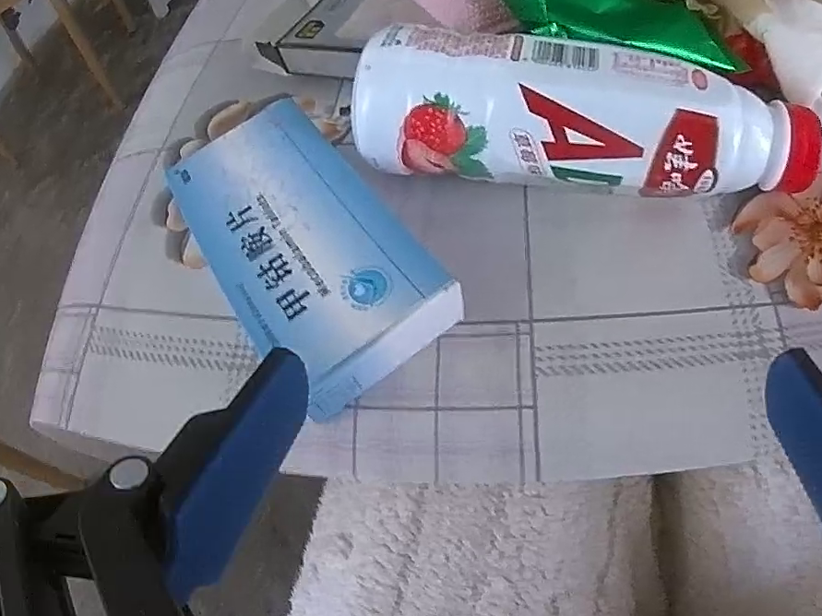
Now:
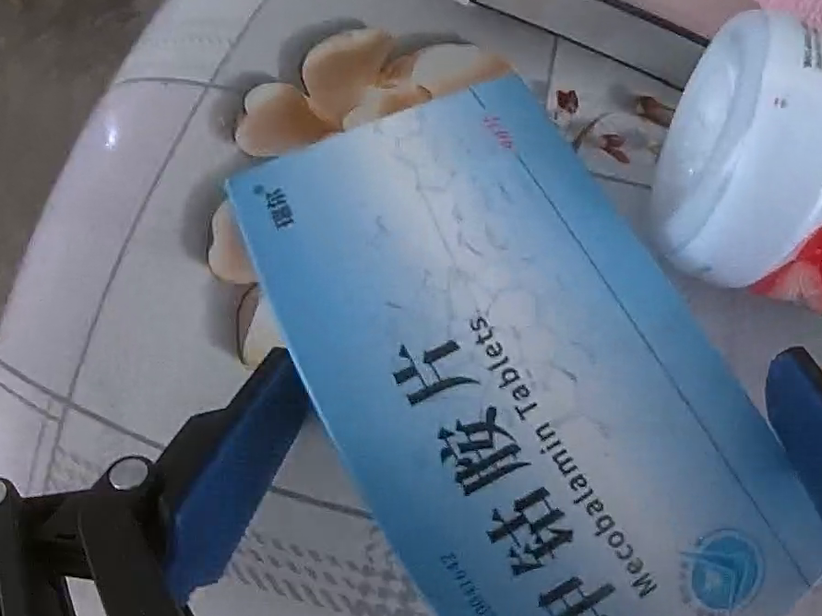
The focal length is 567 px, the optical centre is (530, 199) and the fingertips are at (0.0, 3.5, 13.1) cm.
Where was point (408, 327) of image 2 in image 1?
[232, 203]
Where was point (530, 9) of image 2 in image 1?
[321, 68]
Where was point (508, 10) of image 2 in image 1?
[310, 72]
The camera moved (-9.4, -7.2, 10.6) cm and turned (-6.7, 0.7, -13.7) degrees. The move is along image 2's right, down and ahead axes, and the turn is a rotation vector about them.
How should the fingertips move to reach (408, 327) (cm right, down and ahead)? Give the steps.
Match in image 1: (232, 203)
Lens distortion: too large to triangulate
Estimated depth: about 9.3 cm
Right of the camera = (x - centre x) * depth / focal length = (408 - 530) * 9.3 / 567 = -2.0 cm
Down from the camera = (y - centre y) * depth / focal length = (327 - 199) * 9.3 / 567 = 2.1 cm
From the fingertips = (right, down, depth) - fingertips = (-2.0, 2.1, 9.3) - (0.0, 3.5, 13.1) = (-2.0, -1.4, -3.8) cm
Would the fingertips close on that exact spot? no
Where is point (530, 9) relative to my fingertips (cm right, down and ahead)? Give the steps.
Match in image 1: (321, 68)
Lens distortion: too large to triangulate
Estimated depth: about 16.1 cm
Right of the camera: about 0.0 cm
Down from the camera: about -5.6 cm
From the fingertips = (right, down, depth) - fingertips = (0.0, -5.6, 16.1) - (0.0, 3.5, 13.1) = (0.0, -9.1, 3.0) cm
Would the fingertips close on that exact spot? no
